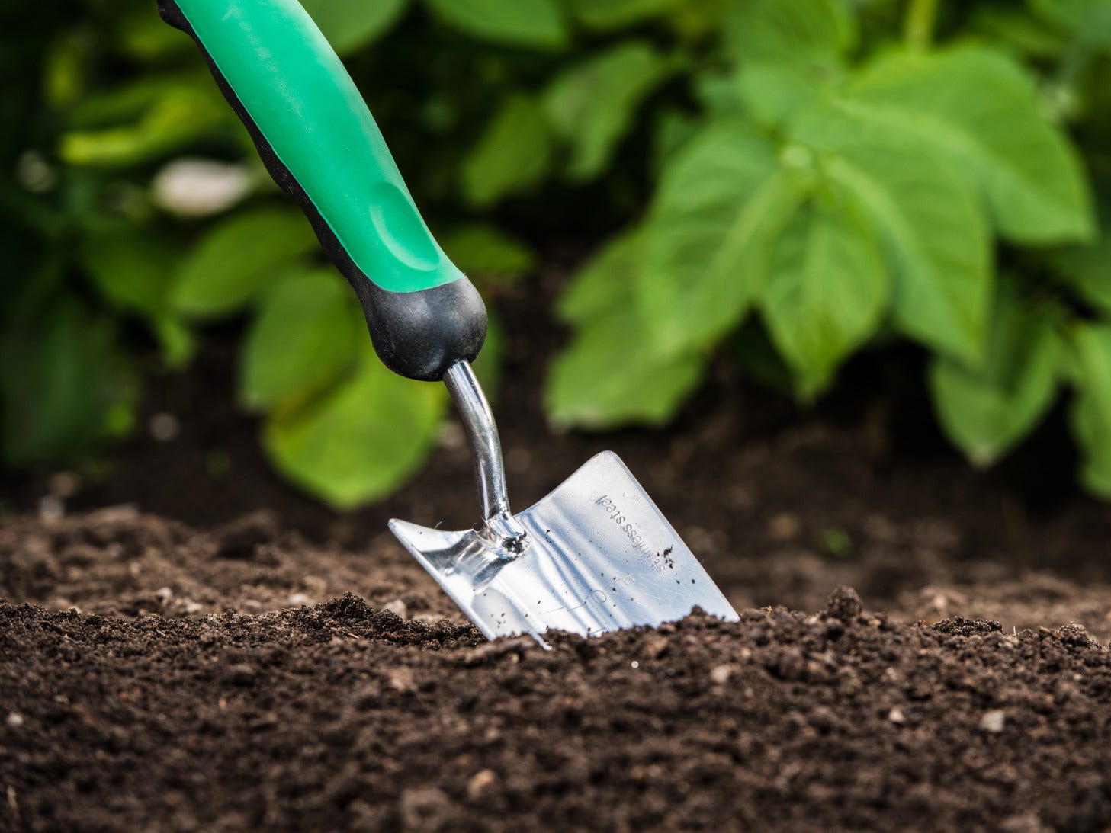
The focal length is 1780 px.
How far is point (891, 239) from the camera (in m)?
0.711
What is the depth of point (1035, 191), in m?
0.721
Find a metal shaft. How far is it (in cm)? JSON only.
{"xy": [483, 453], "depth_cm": 49.0}
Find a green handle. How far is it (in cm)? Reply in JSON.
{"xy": [326, 154], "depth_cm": 47.0}
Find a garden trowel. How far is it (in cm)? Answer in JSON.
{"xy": [427, 325], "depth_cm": 47.0}
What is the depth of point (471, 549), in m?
0.491
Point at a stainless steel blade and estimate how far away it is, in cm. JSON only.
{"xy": [572, 562], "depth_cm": 49.5}
